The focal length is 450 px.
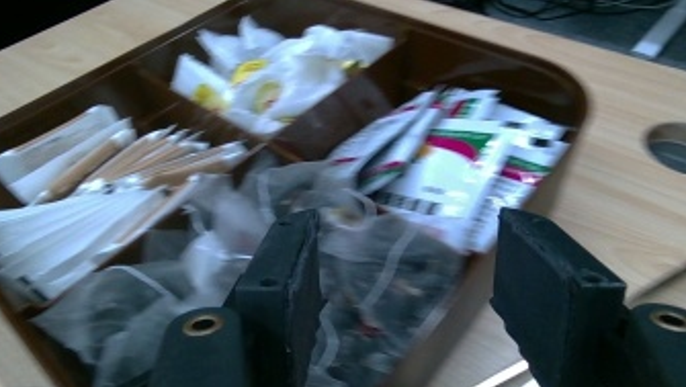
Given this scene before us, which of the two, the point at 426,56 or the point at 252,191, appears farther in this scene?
the point at 426,56

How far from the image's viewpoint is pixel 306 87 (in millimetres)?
273

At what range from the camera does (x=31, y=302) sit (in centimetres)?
18.0

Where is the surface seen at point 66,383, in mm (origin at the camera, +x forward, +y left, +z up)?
(150, 91, -63)

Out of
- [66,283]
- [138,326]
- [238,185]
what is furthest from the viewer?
[238,185]

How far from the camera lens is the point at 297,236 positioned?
89 millimetres

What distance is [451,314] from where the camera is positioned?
6.08 inches

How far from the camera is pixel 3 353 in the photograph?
226mm

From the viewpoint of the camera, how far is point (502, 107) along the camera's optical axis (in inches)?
9.83

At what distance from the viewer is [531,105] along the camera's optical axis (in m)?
0.250

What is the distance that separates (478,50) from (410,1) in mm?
204

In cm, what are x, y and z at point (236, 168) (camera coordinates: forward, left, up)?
(22.0, 5.1, 1.2)

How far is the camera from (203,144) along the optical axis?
25.6 cm

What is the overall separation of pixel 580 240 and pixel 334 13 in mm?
217

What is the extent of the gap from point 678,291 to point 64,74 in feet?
1.559

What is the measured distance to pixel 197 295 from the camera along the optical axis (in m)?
0.179

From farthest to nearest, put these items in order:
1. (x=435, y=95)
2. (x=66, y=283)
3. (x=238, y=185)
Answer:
(x=435, y=95) > (x=238, y=185) > (x=66, y=283)

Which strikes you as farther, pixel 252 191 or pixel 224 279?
pixel 252 191

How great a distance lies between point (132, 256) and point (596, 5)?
6.318 feet

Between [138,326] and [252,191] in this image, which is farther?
[252,191]

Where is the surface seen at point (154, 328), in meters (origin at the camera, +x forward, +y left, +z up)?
(0.165, 0.069, -0.050)

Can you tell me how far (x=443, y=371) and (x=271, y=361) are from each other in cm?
14.2

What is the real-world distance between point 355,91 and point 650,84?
0.713 ft
